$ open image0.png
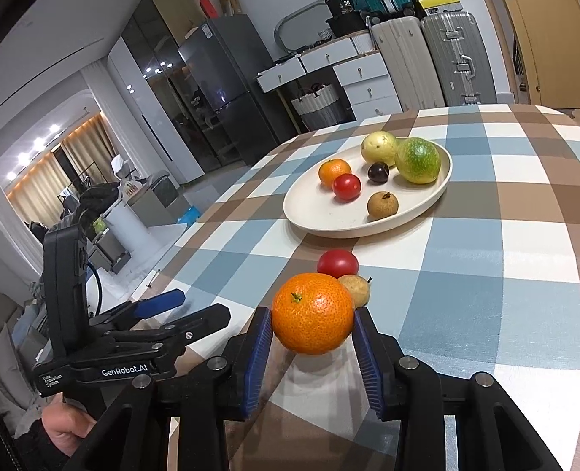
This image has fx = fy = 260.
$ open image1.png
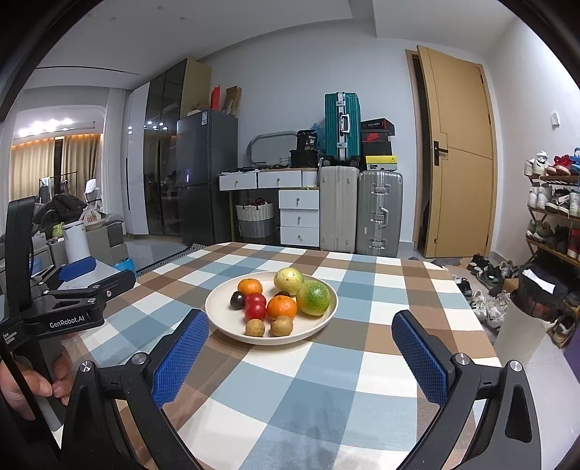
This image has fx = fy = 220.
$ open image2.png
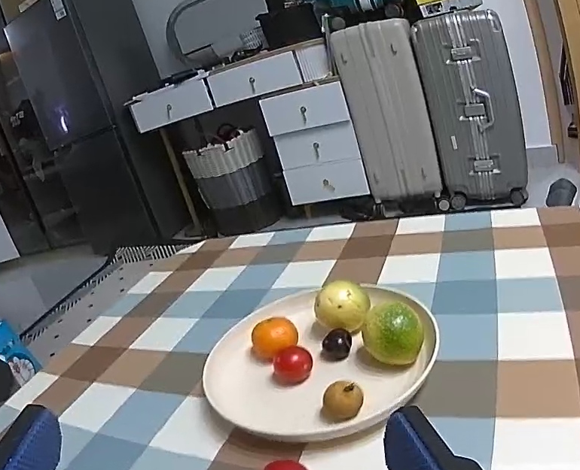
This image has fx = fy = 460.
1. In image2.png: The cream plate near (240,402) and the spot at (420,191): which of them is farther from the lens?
I think the spot at (420,191).
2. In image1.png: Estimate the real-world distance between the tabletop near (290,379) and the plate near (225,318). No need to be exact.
roughly 0.15 m
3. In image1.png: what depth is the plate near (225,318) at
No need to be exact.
About 0.31 m.
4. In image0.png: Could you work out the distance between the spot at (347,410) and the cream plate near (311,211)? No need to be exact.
Close to 0.23 m.
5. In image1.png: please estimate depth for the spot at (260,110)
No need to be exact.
Close to 2.13 m.
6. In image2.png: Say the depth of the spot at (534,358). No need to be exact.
Estimated at 0.32 m.
